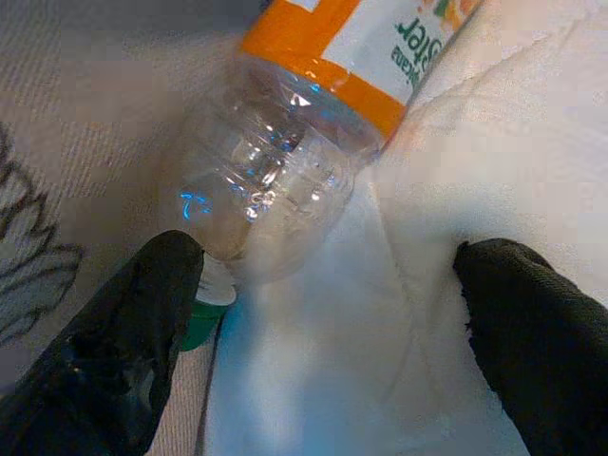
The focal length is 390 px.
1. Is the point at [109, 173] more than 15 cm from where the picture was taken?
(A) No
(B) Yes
A
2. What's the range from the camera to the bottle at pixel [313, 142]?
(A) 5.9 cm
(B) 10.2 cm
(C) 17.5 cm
B
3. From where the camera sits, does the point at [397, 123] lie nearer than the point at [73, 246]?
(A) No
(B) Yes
A
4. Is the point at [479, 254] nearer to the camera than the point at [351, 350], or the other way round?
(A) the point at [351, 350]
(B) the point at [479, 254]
B
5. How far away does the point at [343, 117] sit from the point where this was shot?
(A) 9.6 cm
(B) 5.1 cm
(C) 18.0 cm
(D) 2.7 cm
A
